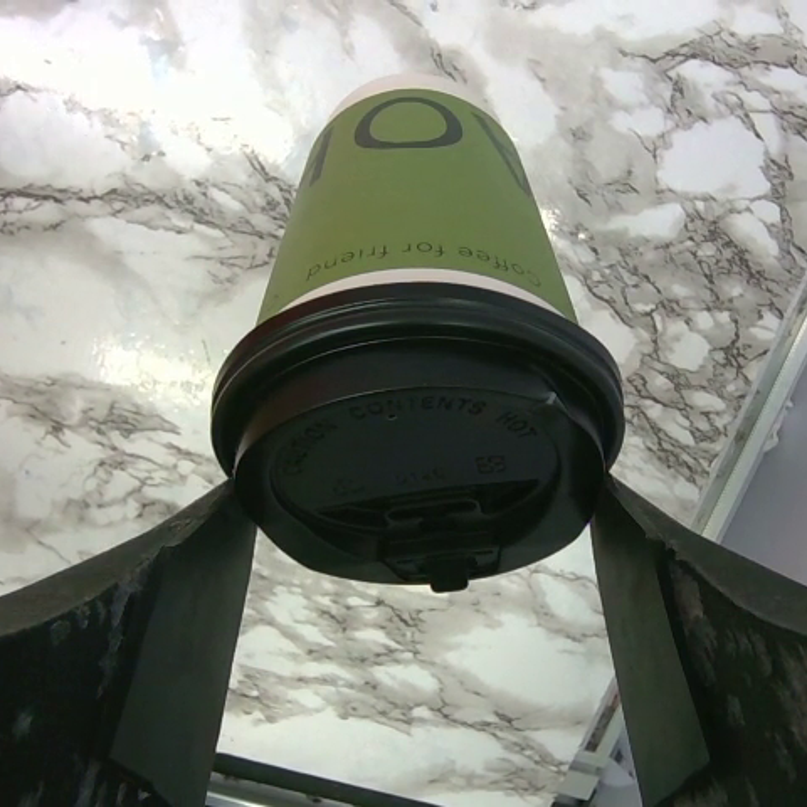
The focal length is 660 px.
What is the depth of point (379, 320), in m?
0.112
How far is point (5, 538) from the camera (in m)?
0.380
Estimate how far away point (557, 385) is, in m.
0.121
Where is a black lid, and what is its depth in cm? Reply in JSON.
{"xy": [416, 432], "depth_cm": 12.0}
